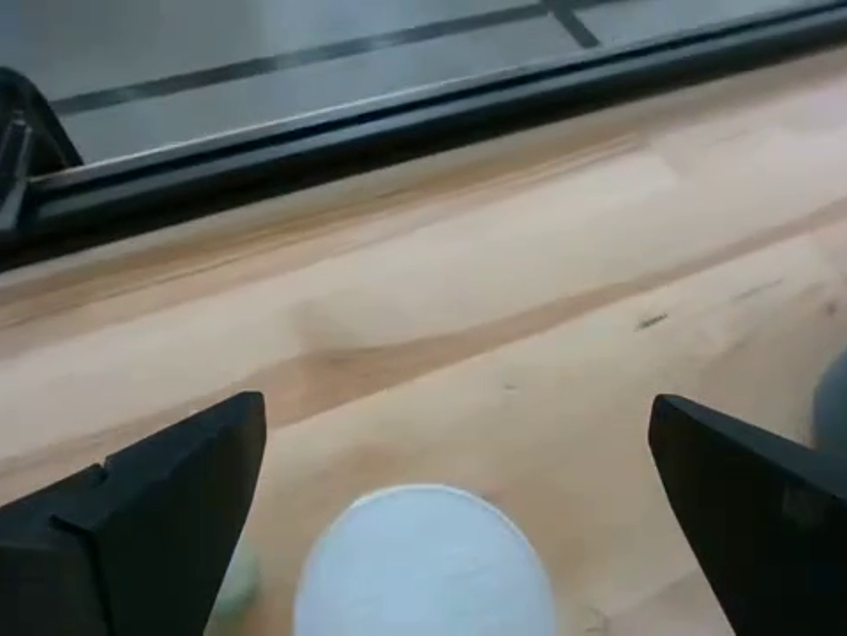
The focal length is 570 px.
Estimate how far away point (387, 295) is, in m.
0.212
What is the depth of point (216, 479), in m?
0.084
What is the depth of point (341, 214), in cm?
23.2
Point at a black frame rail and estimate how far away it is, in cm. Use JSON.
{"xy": [380, 124], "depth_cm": 24.6}
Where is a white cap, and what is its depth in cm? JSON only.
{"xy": [422, 567], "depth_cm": 10.0}
